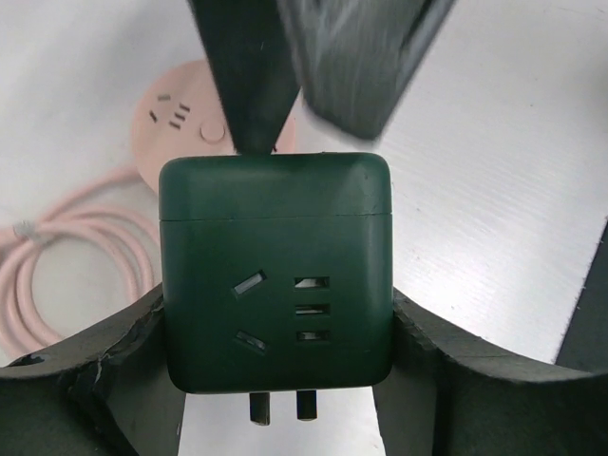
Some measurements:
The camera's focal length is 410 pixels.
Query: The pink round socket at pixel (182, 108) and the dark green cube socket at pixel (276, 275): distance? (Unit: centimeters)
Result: 21.5 cm
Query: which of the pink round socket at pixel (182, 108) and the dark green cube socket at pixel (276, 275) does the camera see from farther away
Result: The pink round socket
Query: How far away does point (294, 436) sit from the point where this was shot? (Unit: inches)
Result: 9.5 in
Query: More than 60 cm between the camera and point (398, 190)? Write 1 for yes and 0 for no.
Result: 0
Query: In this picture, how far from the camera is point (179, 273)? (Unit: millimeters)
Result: 96 mm
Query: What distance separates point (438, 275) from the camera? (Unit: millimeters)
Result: 270 mm
